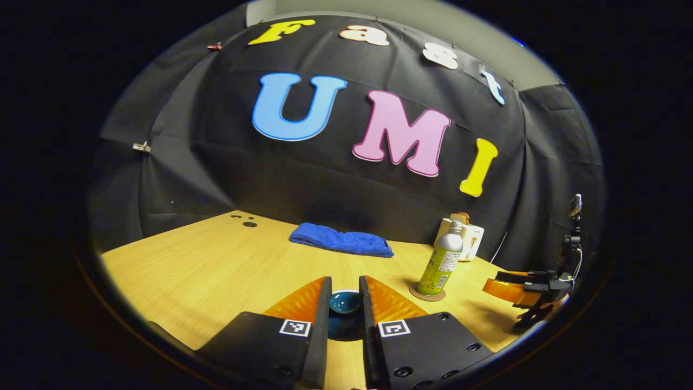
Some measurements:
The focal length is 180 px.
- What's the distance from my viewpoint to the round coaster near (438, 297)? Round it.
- 29 cm
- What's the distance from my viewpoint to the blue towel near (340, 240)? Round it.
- 59 cm
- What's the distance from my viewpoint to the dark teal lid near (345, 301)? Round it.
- 11 cm
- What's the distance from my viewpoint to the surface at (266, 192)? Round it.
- 66 cm
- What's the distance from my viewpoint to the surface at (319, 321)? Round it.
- 7 cm
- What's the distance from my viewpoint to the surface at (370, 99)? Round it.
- 60 cm
